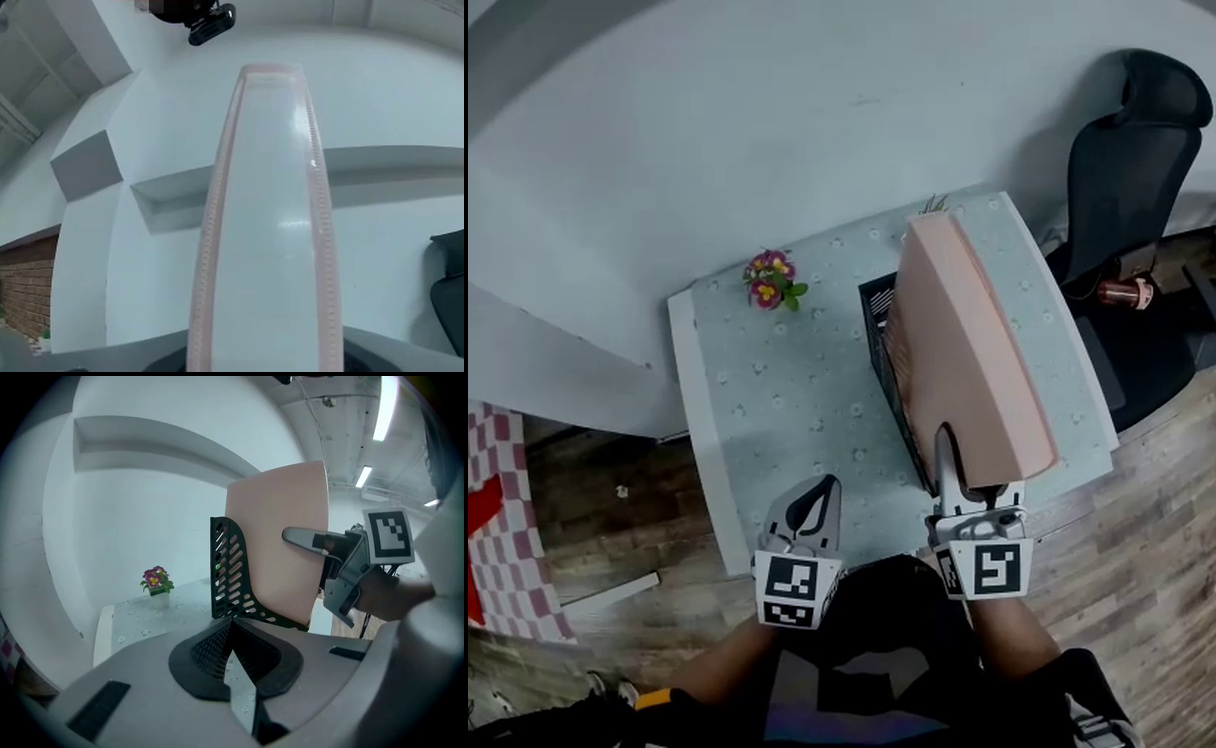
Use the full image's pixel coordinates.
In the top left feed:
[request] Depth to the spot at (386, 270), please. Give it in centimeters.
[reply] 44 cm
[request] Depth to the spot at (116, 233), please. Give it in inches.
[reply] 24 in
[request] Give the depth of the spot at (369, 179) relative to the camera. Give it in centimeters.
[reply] 64 cm
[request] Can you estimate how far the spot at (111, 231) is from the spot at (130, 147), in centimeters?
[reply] 36 cm
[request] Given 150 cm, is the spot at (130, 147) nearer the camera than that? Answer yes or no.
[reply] yes
